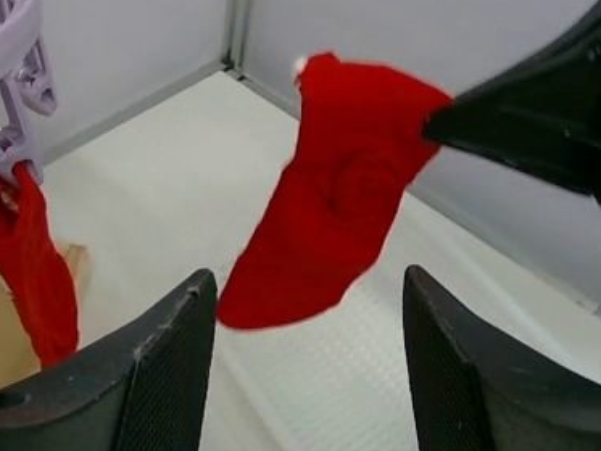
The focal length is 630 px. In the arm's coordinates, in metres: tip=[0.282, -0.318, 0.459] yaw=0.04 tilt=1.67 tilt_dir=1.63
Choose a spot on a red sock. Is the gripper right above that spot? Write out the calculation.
Red sock: pixel (332, 200)
Where the gripper would land: below the picture
Offset right in the picture ≈ 0.030 m
Offset up in the picture ≈ 0.127 m
Picture right, in the arm's axes = (cos(yaw), sin(yaw)) = (cos(0.04), sin(0.04)) = (0.999, 0.040)
Picture up, in the arm's axes = (-sin(yaw), cos(yaw)) = (-0.040, 0.999)
Move = offset right × picture right + offset up × picture up = 0.030 × (0.999, 0.040) + 0.127 × (-0.040, 0.999) = (0.025, 0.128) m
Target = tip + move = (0.282, -0.318) + (0.025, 0.128) = (0.307, -0.190) m
Distance to move = √(0.025² + 0.128²) = 0.130 m
Lined up (within 0.02 m)? 0.130 ≥ 0.02, so no
